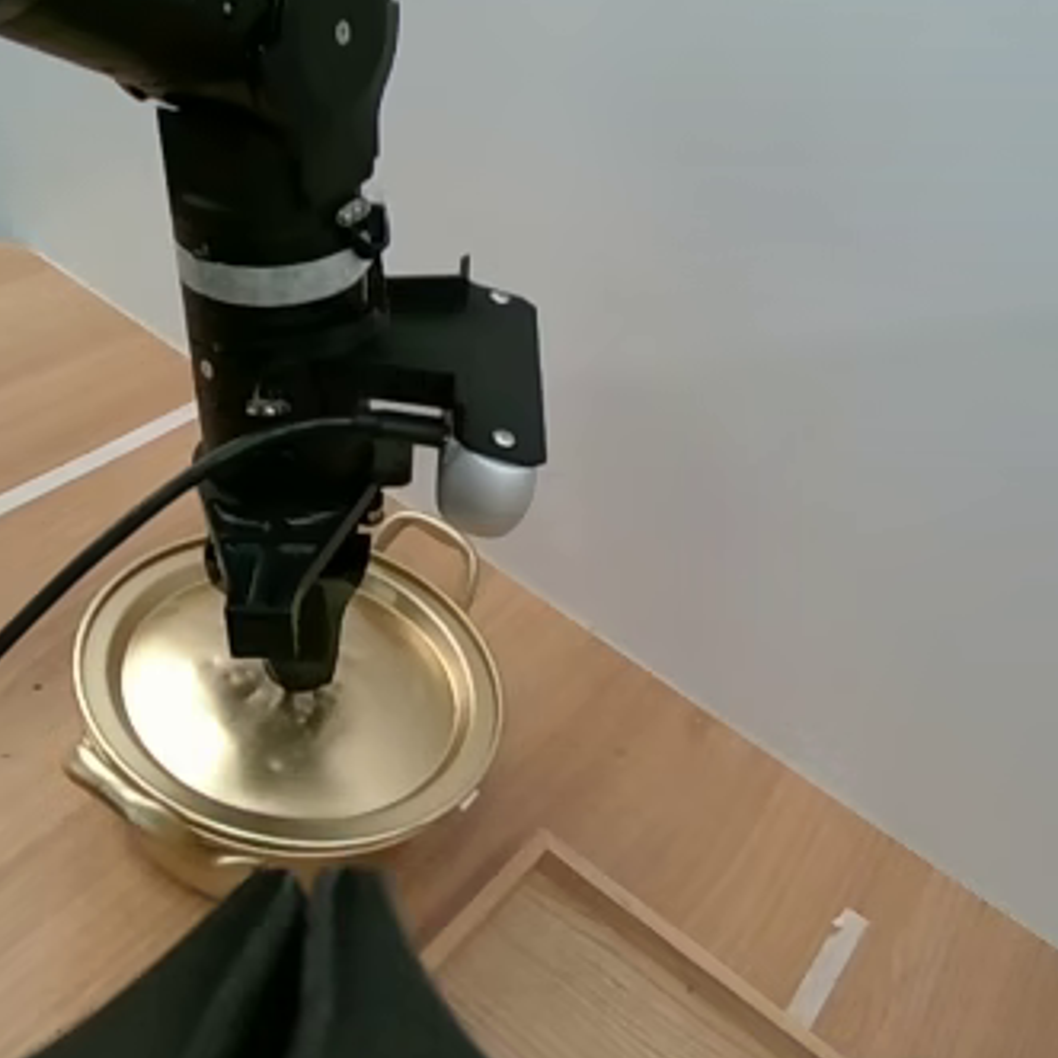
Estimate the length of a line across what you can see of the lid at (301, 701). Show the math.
True size ≈ 16.4 cm
Edge pixels: (79, 686), (500, 716)
Size in the image = √((500 - 79)² + (716 - 686)²) = 422 px
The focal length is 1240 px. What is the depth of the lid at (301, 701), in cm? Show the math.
Depth = focal length · true size / size in the image = 1240 · 16.4 / 422 = 48.2 cm
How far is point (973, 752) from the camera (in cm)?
56.1
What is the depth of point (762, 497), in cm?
56.6
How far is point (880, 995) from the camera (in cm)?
53.6
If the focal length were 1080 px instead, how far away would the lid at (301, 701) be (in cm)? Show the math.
Depth = focal length · true size / size in the image = 1080 · 16.4 / 422 = 42.0 cm
